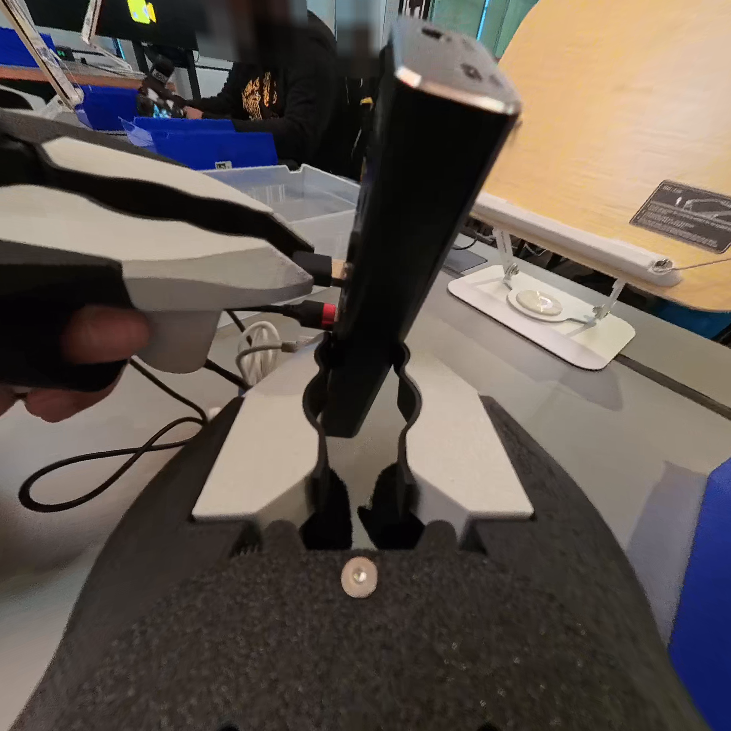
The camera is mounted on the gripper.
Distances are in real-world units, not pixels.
Next, the distance between the point at (664, 418) and the point at (656, 50).

about 13.3 in

Tell me how far into the scene the point at (457, 34) sits, measured from the camera.

about 2.8 in

Does the point at (415, 496) lie farther from the camera than the point at (673, 403)? Reply YES or NO.

NO

Please report the distance between the lens and the point at (41, 663).

about 5.7 in

Give me the depth of the point at (458, 601).

about 1.8 in

In three-dimensional space, how far apart are the point at (415, 496) and the point at (41, 663)?

about 8.4 in

